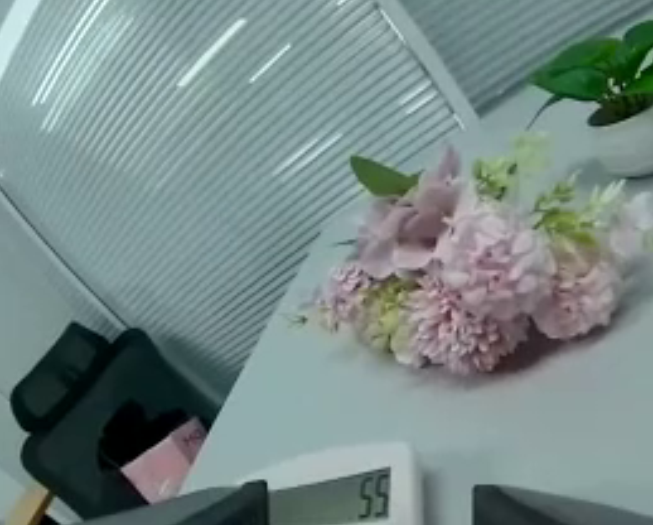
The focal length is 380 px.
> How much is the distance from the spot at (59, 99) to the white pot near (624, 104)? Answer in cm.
116.3cm
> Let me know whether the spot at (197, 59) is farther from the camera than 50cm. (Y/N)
Y
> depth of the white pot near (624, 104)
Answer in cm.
18.5cm
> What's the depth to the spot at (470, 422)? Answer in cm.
16.2cm
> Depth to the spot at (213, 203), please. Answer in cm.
92.6cm
